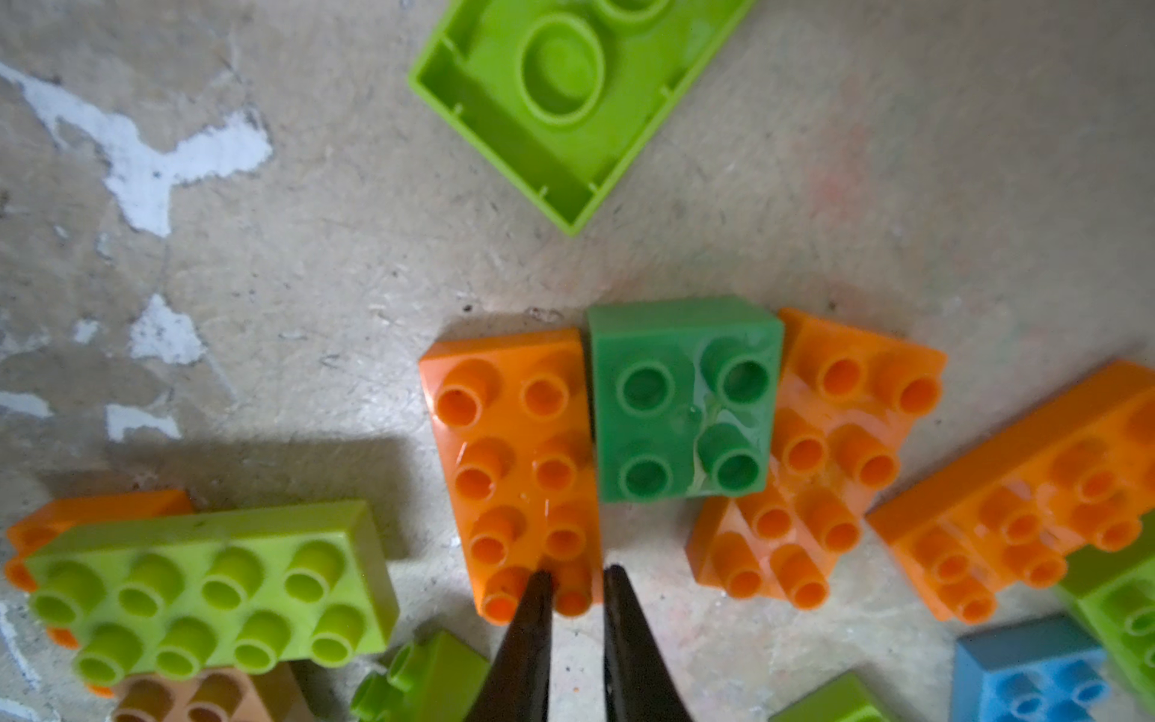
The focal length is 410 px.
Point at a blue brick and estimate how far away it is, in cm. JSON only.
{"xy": [1031, 674], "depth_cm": 11.2}
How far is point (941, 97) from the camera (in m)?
0.07
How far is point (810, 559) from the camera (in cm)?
9.4
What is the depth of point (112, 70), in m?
0.07
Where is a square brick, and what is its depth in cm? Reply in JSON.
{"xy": [683, 400], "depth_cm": 7.0}
